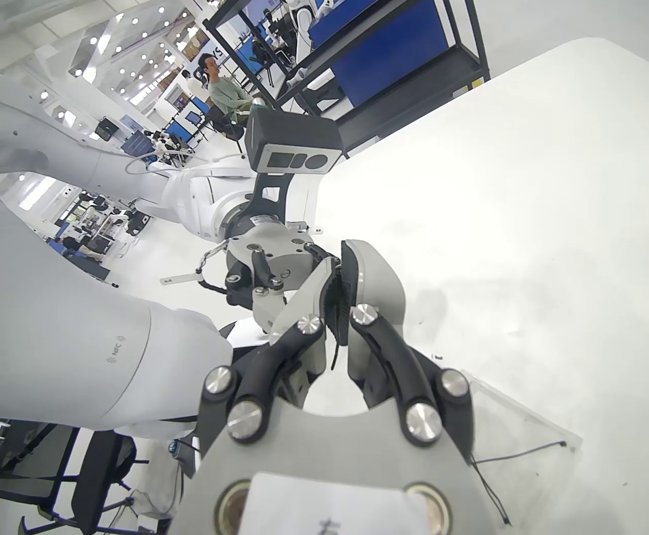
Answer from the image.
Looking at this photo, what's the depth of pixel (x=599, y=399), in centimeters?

Estimated at 18.0 centimeters.

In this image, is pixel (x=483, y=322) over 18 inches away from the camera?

no

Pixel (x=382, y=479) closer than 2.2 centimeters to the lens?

no

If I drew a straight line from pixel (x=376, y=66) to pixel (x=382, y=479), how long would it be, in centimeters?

Approximately 162.9 centimeters.

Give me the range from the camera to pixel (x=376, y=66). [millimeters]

It's 1264 millimeters away.

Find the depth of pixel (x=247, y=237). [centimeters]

20.7 centimeters.

